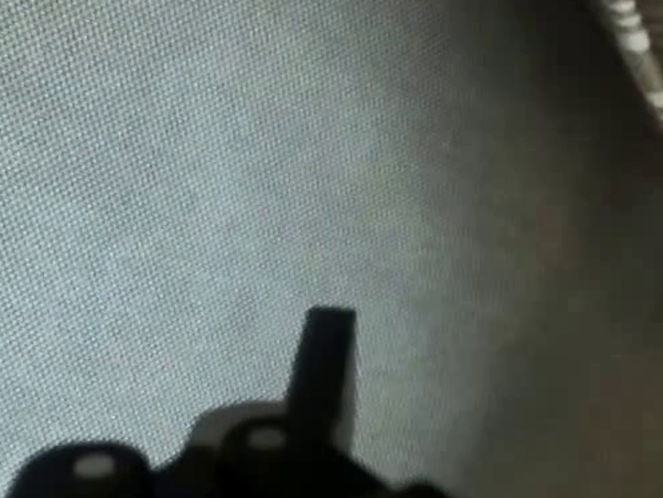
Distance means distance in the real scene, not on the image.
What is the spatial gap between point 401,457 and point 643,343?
86mm

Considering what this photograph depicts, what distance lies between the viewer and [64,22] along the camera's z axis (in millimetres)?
218

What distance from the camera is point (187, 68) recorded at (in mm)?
230

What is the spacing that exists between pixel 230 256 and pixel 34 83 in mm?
61

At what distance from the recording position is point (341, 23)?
239 mm

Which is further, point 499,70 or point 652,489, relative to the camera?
point 652,489

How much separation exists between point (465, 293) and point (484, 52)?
0.067 meters

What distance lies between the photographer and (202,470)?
0.388ft

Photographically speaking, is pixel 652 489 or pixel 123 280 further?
pixel 652 489

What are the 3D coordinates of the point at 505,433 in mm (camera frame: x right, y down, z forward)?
(53, 56, 293)

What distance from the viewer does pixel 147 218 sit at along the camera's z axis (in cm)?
23.7

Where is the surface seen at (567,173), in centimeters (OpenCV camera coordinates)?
(6.7, -2.1, 27.2)

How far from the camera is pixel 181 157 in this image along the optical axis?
9.27 inches

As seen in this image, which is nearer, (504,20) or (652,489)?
(504,20)

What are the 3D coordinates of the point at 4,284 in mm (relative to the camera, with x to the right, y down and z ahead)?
(-73, 8, 229)

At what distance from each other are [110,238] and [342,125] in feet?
0.205

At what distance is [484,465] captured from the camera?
11.58 inches

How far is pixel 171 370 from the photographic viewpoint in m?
0.250

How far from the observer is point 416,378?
276mm

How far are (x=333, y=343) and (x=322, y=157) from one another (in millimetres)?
110

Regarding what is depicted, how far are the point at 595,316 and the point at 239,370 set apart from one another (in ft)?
0.360
